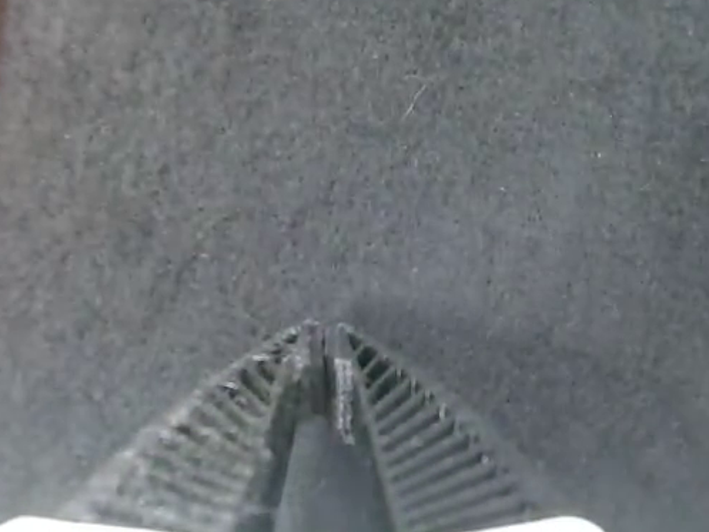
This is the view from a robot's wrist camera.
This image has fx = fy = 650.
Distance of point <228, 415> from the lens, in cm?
~9.9cm
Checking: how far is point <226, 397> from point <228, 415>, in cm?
~0.4cm
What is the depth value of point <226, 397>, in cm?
~10.3cm
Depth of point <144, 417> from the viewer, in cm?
~13.8cm
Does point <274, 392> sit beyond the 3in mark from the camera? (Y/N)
Y
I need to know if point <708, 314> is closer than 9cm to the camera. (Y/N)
N
